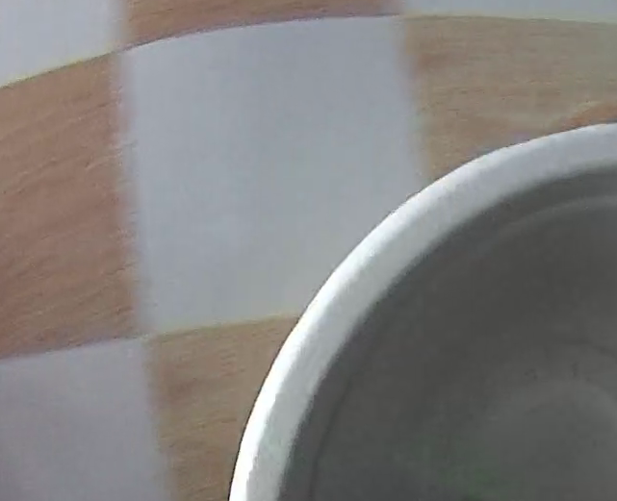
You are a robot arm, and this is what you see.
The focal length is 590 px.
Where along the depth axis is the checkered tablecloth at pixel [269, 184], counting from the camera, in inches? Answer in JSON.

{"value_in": 5.2}

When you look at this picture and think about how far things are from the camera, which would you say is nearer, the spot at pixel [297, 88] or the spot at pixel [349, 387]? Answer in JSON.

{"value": "spot at pixel [349, 387]"}

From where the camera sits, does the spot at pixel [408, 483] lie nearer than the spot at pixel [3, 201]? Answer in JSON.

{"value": true}

